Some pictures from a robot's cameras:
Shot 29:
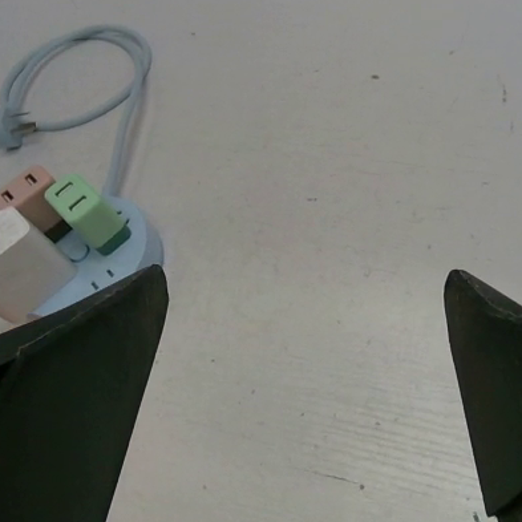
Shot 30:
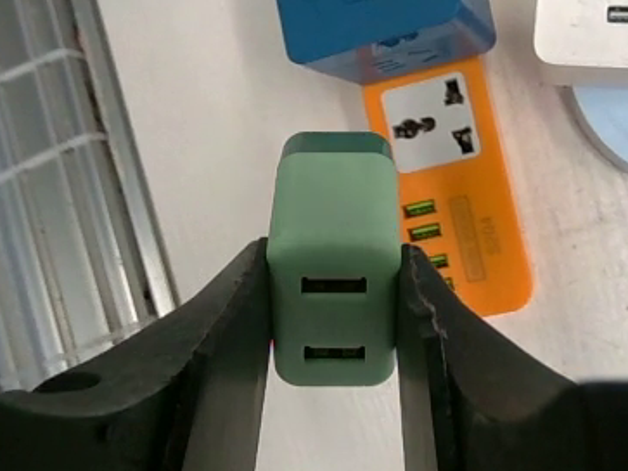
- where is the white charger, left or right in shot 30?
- right
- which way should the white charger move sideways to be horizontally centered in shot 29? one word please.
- right
